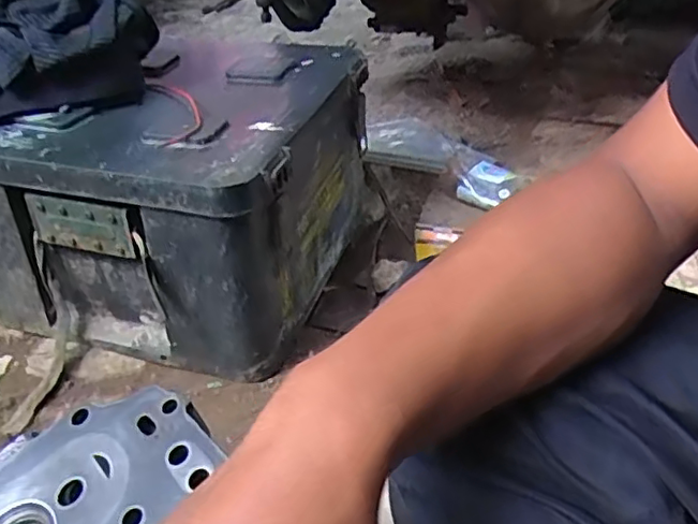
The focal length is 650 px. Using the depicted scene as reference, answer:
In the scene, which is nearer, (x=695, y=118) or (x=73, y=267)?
(x=695, y=118)

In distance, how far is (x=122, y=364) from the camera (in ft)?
2.21

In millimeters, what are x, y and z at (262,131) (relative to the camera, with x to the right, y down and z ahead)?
(-81, -121, 602)

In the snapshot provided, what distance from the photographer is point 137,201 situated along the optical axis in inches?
21.53

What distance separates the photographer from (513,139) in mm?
1160

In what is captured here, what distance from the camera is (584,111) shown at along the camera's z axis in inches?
49.38

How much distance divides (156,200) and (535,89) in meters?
1.02

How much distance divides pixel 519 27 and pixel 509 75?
15.89 inches

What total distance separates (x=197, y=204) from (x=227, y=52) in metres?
0.30

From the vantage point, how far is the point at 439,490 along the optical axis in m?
0.35

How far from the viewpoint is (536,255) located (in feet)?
1.03

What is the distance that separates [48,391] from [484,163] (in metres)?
0.66

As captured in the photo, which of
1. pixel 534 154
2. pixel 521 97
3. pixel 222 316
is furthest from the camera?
pixel 521 97

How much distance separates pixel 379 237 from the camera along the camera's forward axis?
34.36 inches

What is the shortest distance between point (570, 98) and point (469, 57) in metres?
0.33

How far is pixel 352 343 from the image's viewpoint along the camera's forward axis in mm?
281

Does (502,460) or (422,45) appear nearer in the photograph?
(502,460)

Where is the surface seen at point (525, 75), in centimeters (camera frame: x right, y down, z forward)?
(37.5, -39.6, 141.1)

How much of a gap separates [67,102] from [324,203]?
0.936ft

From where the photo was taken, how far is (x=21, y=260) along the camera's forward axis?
0.63 meters

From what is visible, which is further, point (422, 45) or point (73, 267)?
point (422, 45)

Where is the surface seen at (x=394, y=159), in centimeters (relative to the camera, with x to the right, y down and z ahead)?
(7.0, -16.0, 102.5)

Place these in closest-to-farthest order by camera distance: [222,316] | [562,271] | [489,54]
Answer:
[562,271] < [222,316] < [489,54]
